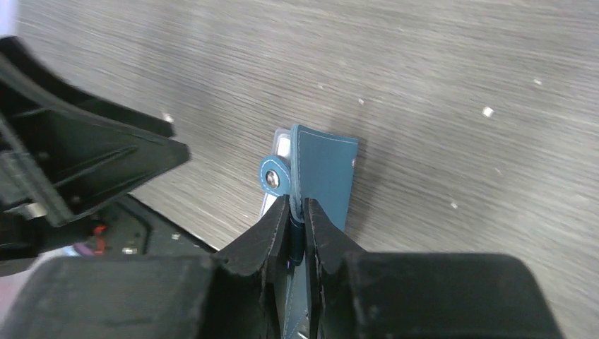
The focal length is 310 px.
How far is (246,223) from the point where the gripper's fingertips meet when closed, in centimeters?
13.8

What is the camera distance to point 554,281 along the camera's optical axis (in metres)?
0.180

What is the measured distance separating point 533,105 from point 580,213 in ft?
0.220

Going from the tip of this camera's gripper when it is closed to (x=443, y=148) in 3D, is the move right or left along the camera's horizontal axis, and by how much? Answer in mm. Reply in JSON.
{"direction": "right", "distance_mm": 97}

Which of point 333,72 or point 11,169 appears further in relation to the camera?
point 333,72

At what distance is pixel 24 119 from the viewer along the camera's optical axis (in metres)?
0.159

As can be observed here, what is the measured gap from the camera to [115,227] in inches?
13.54

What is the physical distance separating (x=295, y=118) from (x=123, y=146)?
12.3 cm

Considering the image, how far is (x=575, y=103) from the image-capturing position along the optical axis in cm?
16.9

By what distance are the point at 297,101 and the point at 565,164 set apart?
17.8 cm

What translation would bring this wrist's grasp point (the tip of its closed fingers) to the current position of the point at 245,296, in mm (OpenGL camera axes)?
(-6, -3, 100)

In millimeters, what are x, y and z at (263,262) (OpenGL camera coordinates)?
(-9, -22, -73)

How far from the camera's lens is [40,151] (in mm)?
167

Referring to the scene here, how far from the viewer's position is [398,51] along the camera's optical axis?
0.208 m

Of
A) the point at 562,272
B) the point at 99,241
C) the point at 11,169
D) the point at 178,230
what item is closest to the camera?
the point at 11,169

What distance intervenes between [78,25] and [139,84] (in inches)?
5.09

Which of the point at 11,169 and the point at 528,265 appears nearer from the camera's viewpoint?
the point at 11,169

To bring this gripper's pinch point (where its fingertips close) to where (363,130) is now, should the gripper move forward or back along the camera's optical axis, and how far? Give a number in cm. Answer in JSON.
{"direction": "forward", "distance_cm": 7.3}

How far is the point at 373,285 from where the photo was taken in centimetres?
3.2

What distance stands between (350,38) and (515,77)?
0.109 m

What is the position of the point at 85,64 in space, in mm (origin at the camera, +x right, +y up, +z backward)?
(-256, 126, -359)

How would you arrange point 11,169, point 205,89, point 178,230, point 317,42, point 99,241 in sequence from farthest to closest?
point 99,241
point 178,230
point 205,89
point 317,42
point 11,169

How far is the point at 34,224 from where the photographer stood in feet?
0.976

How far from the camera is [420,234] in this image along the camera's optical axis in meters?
0.211

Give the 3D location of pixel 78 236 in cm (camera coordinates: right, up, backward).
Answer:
(-24.5, -7.2, -33.3)

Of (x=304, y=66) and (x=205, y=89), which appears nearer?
(x=304, y=66)

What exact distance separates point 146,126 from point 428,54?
0.722ft
